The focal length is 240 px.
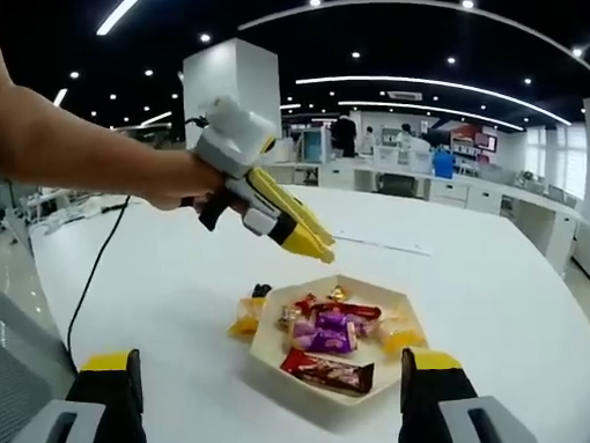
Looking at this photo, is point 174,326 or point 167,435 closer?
point 167,435

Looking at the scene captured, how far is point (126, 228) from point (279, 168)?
262.5cm

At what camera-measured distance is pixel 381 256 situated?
50.8cm

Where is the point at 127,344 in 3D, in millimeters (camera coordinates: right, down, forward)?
(-224, 162, 242)

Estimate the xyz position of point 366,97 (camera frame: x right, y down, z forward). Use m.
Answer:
(1.833, -3.135, 5.429)

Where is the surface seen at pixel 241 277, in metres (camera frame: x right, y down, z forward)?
(-0.097, 0.101, 0.428)

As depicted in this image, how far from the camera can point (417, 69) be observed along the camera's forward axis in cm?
377.0

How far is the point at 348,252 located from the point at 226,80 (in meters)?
3.037

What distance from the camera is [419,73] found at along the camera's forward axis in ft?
12.823

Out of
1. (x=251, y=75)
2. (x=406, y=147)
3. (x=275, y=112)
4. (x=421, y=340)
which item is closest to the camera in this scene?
(x=421, y=340)

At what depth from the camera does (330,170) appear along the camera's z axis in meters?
2.531

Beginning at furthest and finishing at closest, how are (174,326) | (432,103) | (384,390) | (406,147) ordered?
(432,103) → (406,147) → (174,326) → (384,390)

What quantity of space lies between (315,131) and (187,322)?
251.0 cm

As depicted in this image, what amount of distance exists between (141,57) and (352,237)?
4223mm

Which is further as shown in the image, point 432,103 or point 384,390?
point 432,103

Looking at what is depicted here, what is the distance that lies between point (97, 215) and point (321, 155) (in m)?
2.138

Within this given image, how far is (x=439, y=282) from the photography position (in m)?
0.393

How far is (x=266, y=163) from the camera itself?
292.2 centimetres

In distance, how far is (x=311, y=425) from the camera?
0.166 metres

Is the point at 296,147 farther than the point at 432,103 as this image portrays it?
No

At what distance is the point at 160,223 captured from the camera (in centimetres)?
74.9

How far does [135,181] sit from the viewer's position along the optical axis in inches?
8.57

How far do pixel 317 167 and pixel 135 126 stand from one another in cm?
507.6
